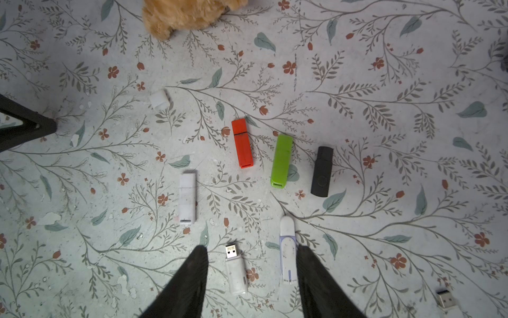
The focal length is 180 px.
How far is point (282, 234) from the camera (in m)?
0.20
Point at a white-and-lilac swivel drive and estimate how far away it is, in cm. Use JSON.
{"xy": [287, 249], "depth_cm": 19.8}
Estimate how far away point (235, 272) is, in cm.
20.0
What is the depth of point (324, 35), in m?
0.23
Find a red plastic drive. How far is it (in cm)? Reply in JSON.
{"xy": [242, 142], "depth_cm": 21.4}
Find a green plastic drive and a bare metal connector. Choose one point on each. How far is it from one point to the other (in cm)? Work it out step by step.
Green plastic drive: pixel (280, 160), depth ≈ 20.7 cm
Bare metal connector: pixel (231, 252), depth ≈ 20.5 cm
Offset in the image plane ≈ 11.4 cm
Depth offset = 20.7 − 20.5 = 0.2 cm
Total distance = √(offset in the image plane² + depth offset²) = √(11.4² + 0.2²) = 11.4 cm
